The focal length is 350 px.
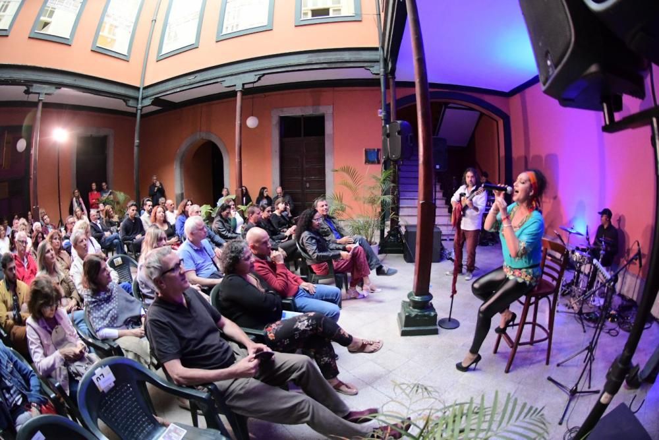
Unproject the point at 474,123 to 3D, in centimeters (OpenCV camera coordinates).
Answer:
(474, -314, 1130)

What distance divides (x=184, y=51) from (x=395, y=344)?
10.0 metres

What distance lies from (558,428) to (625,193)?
153 inches

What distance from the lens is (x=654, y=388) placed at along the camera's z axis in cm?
225

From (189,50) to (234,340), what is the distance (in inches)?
389

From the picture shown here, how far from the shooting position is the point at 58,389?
6.67 feet

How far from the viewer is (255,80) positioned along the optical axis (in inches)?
336

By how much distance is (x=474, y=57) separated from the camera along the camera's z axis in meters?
6.86

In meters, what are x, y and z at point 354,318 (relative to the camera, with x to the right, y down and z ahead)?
(0.27, 1.07, 3.78)

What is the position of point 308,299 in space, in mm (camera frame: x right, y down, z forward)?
(-182, 695, 3043)

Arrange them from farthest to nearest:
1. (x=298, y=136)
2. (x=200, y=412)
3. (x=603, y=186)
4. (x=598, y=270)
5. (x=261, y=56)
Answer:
(x=298, y=136)
(x=261, y=56)
(x=603, y=186)
(x=598, y=270)
(x=200, y=412)

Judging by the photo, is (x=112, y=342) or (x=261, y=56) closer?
(x=112, y=342)

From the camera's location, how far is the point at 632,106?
14.4 feet

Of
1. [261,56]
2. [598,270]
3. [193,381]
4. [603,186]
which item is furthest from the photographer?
[261,56]

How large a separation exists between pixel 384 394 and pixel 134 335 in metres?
1.83

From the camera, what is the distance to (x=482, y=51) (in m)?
6.49

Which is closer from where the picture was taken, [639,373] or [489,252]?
[639,373]

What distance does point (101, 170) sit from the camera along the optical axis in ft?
40.3

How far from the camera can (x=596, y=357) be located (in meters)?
2.86

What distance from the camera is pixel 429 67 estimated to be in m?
7.58

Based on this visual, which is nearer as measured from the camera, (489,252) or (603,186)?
(603,186)

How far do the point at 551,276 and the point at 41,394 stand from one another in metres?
3.60

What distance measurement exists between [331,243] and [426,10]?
145 inches
